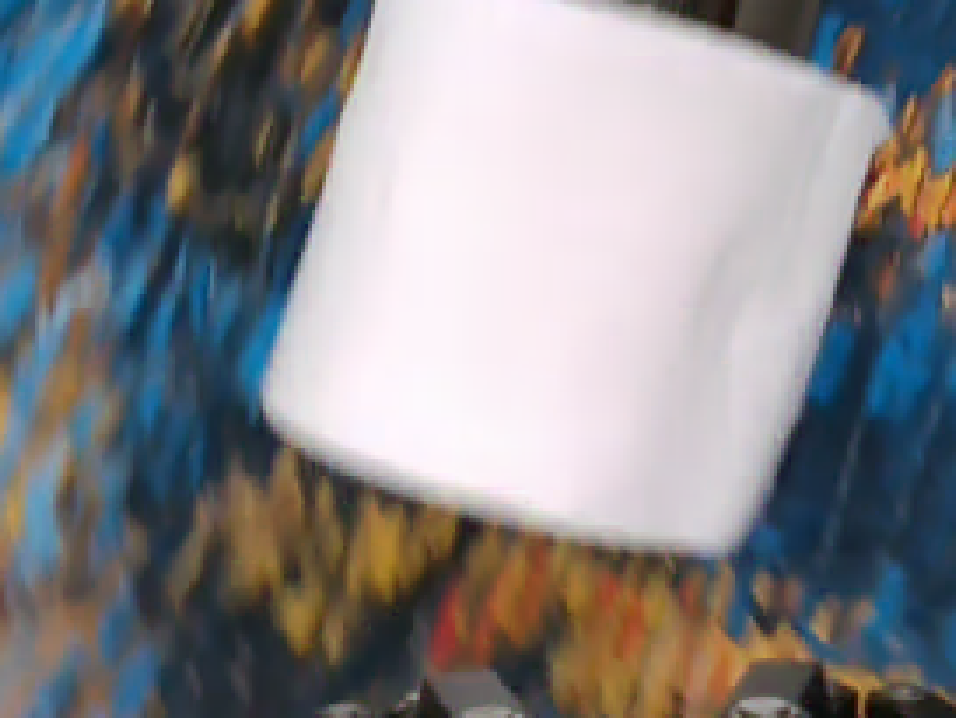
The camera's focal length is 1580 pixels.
(1) distance camera the roll at pixel column 576, row 246
In inches, please. Return JSON.
Solution: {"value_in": 12.5}
(2) To grasp the roll at pixel column 576, row 246, what opening width is needed, in inches? Return JSON.
Solution: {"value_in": 4.4}
